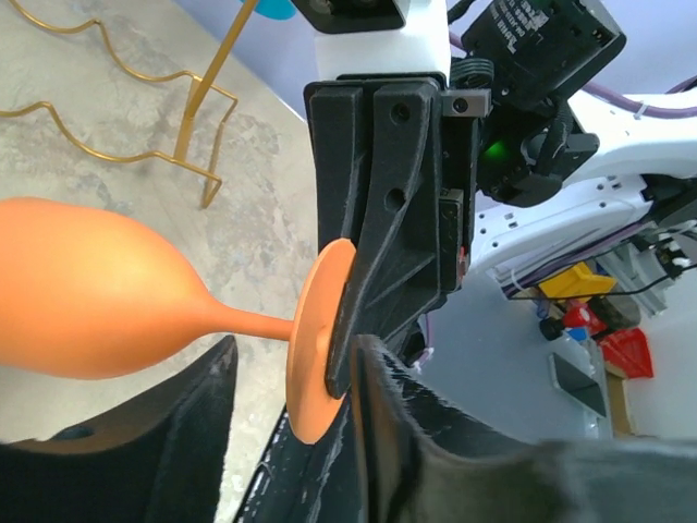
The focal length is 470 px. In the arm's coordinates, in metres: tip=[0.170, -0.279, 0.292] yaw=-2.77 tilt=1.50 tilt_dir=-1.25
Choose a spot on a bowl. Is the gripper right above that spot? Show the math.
Bowl: pixel (57, 290)
Where the gripper would land: (96, 499)
Error right in the picture ≈ -0.072 m
Error up in the picture ≈ 0.031 m
Picture right, in the arm's axes = (cos(yaw), sin(yaw)) = (cos(-2.77), sin(-2.77)) = (-0.932, -0.363)
Picture up, in the arm's axes = (-sin(yaw), cos(yaw)) = (0.363, -0.932)
Move = error right * picture right + error up * picture up = -0.072 * (-0.932, -0.363) + 0.031 * (0.363, -0.932) = (0.078, -0.003) m
Goal = tip + move = (0.170, -0.279) + (0.078, -0.003) = (0.248, -0.282) m
Length of the move = sqrt(0.078^2 + (-0.003)^2) = 0.078 m
Lined up (within 0.02 m)? 0.078 >= 0.02, so no
